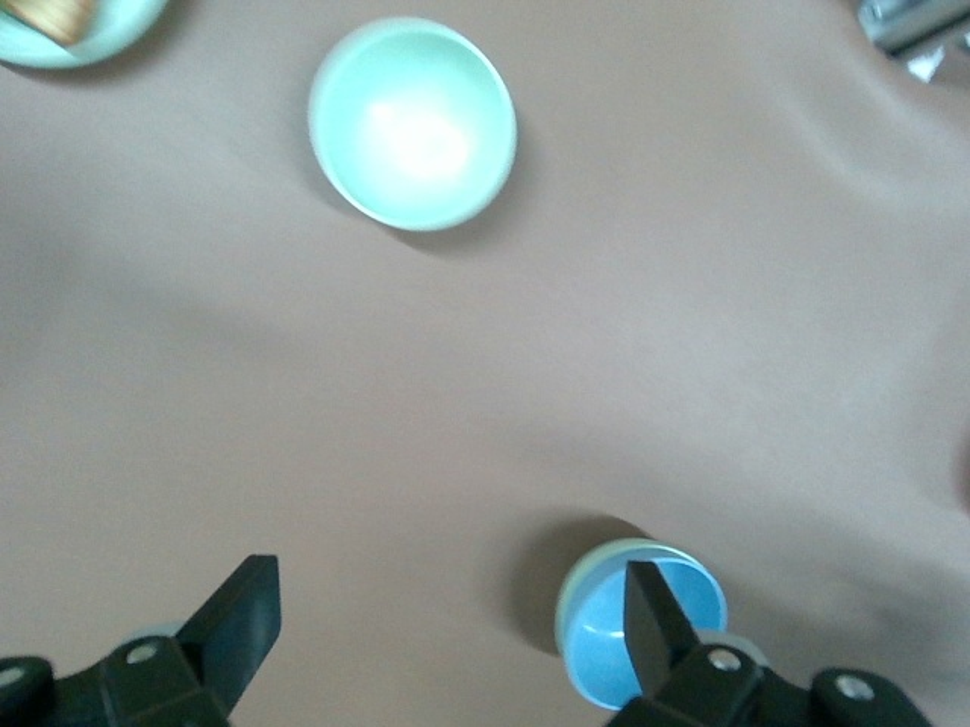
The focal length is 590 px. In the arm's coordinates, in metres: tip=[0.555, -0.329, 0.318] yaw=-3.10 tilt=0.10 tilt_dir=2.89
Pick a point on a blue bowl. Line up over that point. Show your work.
Blue bowl: at (591, 642)
Spot straight below the gripper: (441, 401)
Gap right in the picture: about 0.112 m
Gap up in the picture: about -0.187 m
Picture right, in the arm's axes = (cos(yaw), sin(yaw)) = (cos(-3.10), sin(-3.10)) = (-0.999, -0.042)
Picture up, in the arm's axes = (-sin(yaw), cos(yaw)) = (0.042, -0.999)
Move = gap right * picture right + gap up * picture up = 0.112 * (-0.999, -0.042) + (-0.187) * (0.042, -0.999) = (-0.120, 0.182) m
Target = tip + move = (0.555, -0.329) + (-0.120, 0.182) = (0.435, -0.147) m
Distance to move = sqrt((-0.120)^2 + 0.182^2) = 0.218 m
Already lined up (within 0.02 m)? 0.218 >= 0.02, so no
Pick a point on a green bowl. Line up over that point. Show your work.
Green bowl: at (413, 114)
Spot straight below the gripper: (441, 401)
Gap right in the picture: about -0.016 m
Gap up in the picture: about 0.221 m
Picture right, in the arm's axes = (cos(yaw), sin(yaw)) = (cos(-3.10), sin(-3.10)) = (-0.999, -0.042)
Picture up, in the arm's axes = (-sin(yaw), cos(yaw)) = (0.042, -0.999)
Move = gap right * picture right + gap up * picture up = -0.016 * (-0.999, -0.042) + 0.221 * (0.042, -0.999) = (0.025, -0.220) m
Target = tip + move = (0.555, -0.329) + (0.025, -0.220) = (0.580, -0.549) m
Distance to move = sqrt(0.025^2 + (-0.220)^2) = 0.221 m
Already lined up (within 0.02 m)? 0.221 >= 0.02, so no
